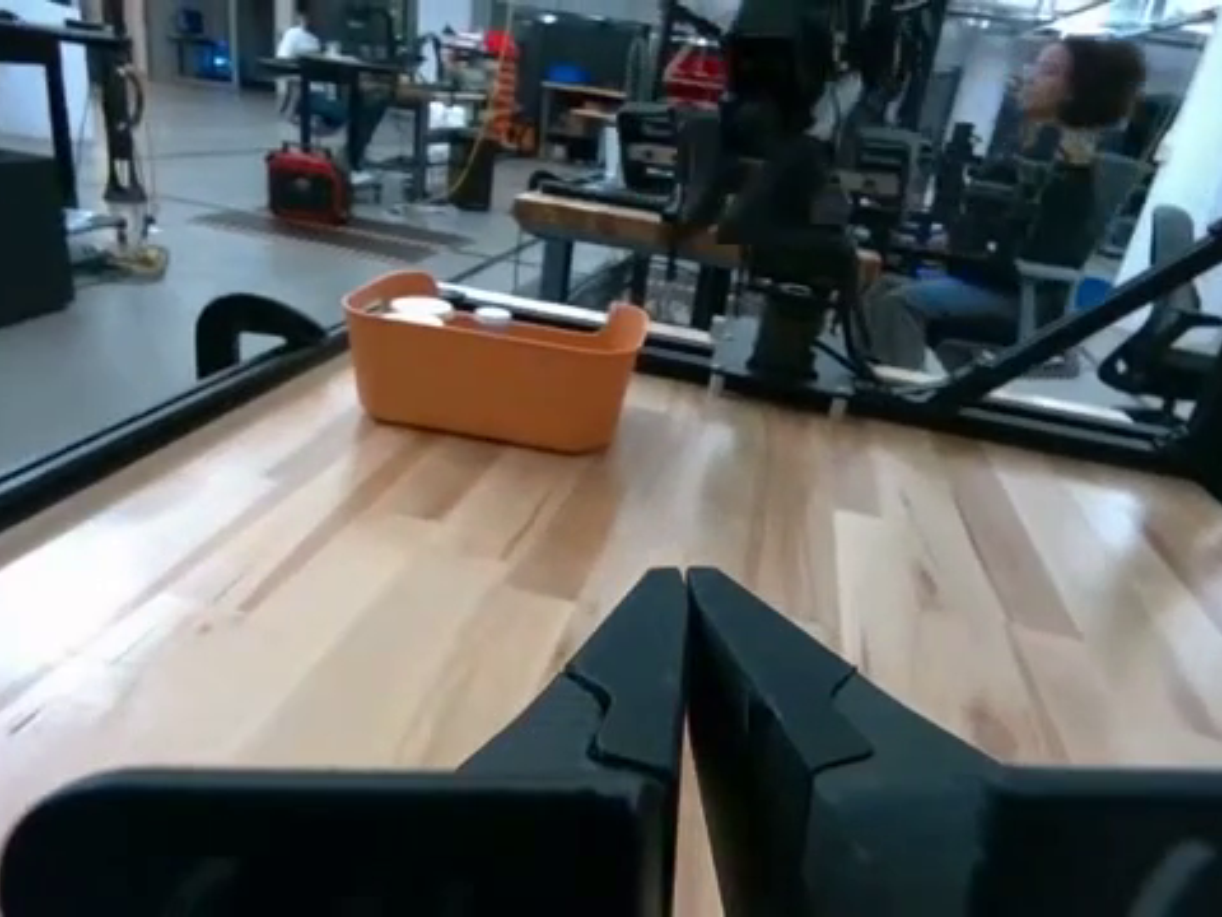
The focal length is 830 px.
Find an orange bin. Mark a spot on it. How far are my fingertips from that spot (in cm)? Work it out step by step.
Where the fingertips would meet: pixel (698, 610), depth: about 11.0 cm
Orange bin: pixel (523, 383), depth: about 53.3 cm
Forward = object depth - fingertip depth = 53.3 - 11.0 = 42.3 cm
Right of the fingertips: about -7.4 cm
Down from the fingertips: about -7.2 cm
Straight-line distance = sqrt(forward^2 + right^2 + down^2) = sqrt(42.3^2 + (-7.4)^2 + (-7.2)^2) = 43.5 cm
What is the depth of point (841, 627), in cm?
41.6
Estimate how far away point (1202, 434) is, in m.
0.67
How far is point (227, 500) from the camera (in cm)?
44.5
